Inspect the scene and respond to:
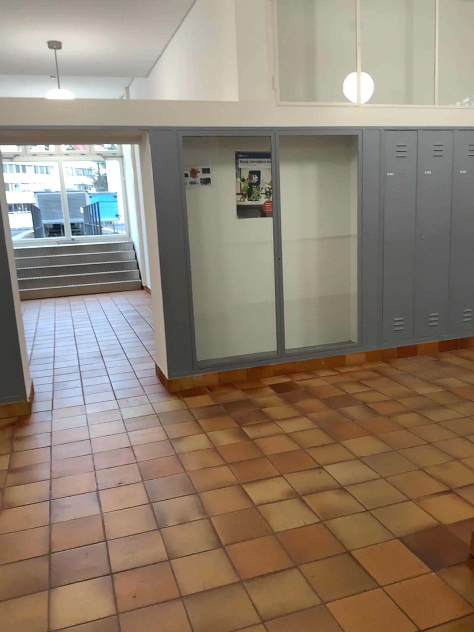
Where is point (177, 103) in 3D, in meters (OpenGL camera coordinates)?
(-0.47, 1.66, -4.25)

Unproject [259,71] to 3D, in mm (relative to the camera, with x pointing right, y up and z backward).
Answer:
(193, 1967, -4348)

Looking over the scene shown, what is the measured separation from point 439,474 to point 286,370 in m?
2.06

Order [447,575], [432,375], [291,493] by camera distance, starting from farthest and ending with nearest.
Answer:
[432,375], [291,493], [447,575]

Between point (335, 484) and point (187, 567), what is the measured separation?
984mm

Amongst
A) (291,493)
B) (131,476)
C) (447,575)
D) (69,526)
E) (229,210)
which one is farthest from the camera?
(229,210)

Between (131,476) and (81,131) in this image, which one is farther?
(81,131)

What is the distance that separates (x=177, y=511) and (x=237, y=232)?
286 cm

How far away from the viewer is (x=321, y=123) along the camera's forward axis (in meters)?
4.57

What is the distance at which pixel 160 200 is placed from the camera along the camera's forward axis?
427cm

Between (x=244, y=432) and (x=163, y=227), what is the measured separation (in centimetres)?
180

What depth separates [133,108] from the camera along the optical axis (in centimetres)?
411

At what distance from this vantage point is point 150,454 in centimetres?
333

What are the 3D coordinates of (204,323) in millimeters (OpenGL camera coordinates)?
(-292, -135, -4941)

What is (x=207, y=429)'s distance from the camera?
12.1 feet

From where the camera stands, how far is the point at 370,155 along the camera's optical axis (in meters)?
4.91

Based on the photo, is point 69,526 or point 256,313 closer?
point 69,526

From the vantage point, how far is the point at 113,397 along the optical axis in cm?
439

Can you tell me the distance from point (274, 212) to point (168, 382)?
1757 millimetres

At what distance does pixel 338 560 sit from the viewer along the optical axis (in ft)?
7.40

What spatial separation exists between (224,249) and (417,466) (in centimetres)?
266

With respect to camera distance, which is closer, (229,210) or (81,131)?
(81,131)

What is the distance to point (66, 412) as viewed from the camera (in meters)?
4.11
